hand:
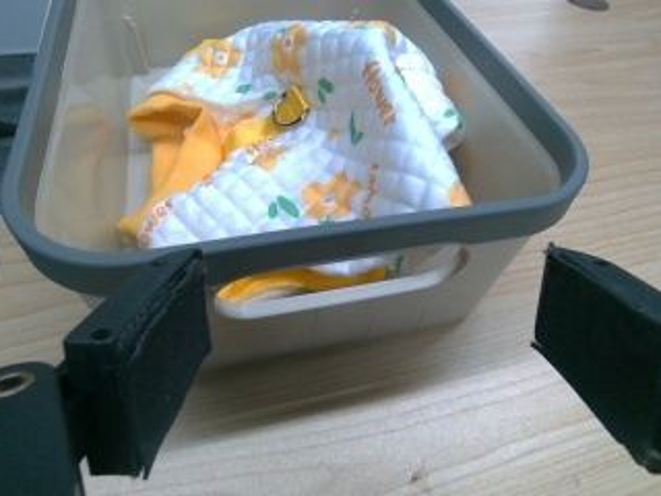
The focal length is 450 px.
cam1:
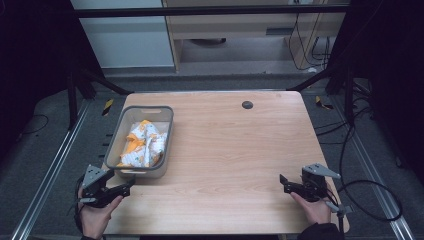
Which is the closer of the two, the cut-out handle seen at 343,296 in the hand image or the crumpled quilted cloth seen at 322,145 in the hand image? It's the cut-out handle.
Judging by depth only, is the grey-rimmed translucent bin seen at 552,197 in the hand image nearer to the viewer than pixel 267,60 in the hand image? Yes.
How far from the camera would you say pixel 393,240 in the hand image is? I'd estimate 13 cm.
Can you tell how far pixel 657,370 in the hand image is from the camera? The camera is 7 cm from pixel 657,370 in the hand image.
